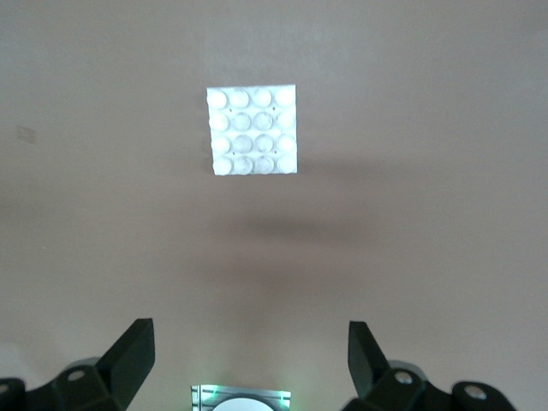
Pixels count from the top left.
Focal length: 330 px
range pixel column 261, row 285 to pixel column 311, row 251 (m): 0.11
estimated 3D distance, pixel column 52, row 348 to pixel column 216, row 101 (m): 0.58
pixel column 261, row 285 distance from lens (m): 0.58
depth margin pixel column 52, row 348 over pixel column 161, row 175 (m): 0.12
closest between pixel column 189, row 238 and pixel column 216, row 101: pixel column 216, row 101
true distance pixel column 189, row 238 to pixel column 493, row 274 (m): 0.51
